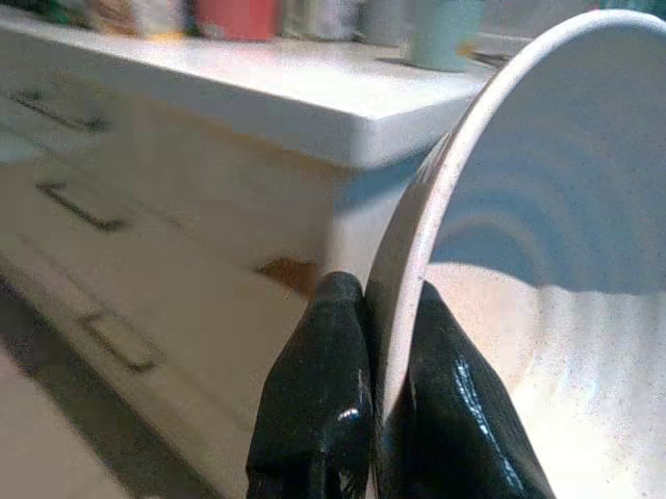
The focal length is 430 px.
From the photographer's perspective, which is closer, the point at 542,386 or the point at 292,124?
the point at 542,386

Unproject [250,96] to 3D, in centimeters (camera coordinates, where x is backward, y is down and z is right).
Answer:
(-34.1, -12.5, -7.0)

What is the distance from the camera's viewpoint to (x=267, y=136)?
1.124 ft

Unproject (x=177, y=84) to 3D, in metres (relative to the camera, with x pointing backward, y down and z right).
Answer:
(-0.393, -0.156, -0.149)

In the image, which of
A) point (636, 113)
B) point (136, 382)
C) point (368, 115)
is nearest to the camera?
point (636, 113)

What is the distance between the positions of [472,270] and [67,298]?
94.5cm

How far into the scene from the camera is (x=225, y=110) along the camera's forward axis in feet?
1.196

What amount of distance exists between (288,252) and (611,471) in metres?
0.291

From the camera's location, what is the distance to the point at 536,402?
15.1 centimetres

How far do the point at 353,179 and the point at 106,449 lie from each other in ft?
2.878

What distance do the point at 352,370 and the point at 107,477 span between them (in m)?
0.992

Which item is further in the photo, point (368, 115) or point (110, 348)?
point (110, 348)

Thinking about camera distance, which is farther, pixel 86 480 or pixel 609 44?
pixel 86 480

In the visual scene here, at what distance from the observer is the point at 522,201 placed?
13.9 cm

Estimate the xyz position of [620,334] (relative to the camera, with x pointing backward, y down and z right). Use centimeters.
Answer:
(-15.6, 3.1, 10.5)

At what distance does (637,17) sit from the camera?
0.084m

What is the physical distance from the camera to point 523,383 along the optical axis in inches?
5.98

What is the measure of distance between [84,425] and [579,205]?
106.7 cm

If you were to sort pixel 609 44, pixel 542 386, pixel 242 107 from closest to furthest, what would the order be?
1. pixel 609 44
2. pixel 542 386
3. pixel 242 107

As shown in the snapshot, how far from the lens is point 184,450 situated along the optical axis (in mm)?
790

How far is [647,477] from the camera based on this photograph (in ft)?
0.462

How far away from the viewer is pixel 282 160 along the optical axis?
1.136 ft

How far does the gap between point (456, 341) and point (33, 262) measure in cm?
109.0
